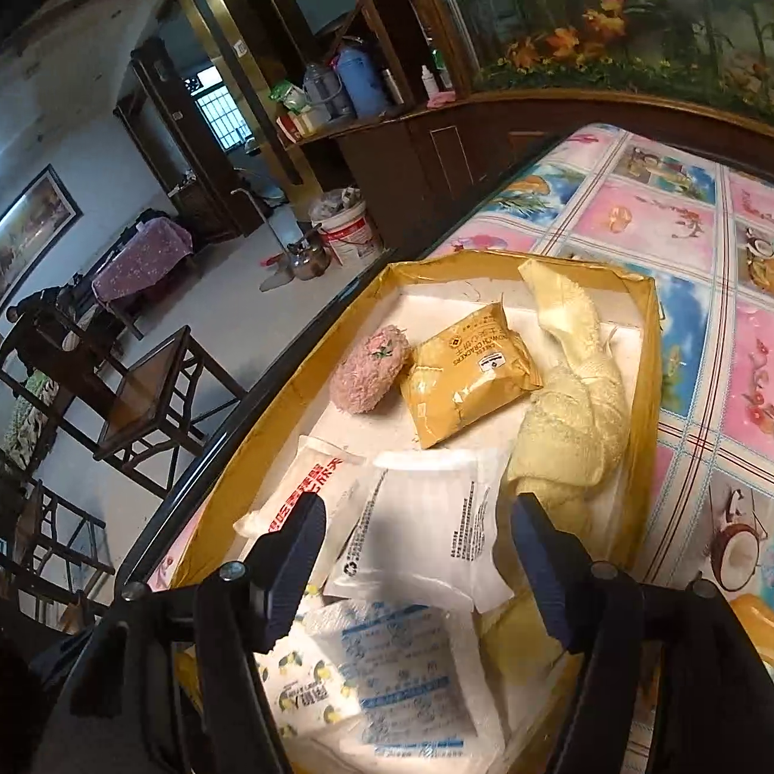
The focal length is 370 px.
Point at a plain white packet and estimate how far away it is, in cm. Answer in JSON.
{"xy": [423, 524], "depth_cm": 14.3}
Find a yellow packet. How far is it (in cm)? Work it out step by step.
Position in the image: (467, 381)
Edge pixels: (406, 404), (523, 341)
Span in the image = sqrt((523 - 406)**2 + (404 - 341)**2) = 133 px
Real span ~ 7.0 cm
Depth = focal length * real span / span in the image = 370 * 7.0 / 133 = 19.5 cm
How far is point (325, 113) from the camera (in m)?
1.233
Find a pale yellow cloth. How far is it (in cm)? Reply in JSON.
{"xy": [577, 417], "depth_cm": 13.4}
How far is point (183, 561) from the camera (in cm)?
15.7
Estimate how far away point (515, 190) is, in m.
0.323
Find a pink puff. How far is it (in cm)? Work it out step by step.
Position in the image: (370, 375)
Edge pixels: (339, 409), (401, 329)
Span in the image = sqrt((401 - 339)**2 + (409 - 329)**2) = 101 px
Real span ~ 5.9 cm
Depth = focal length * real span / span in the image = 370 * 5.9 / 101 = 21.6 cm
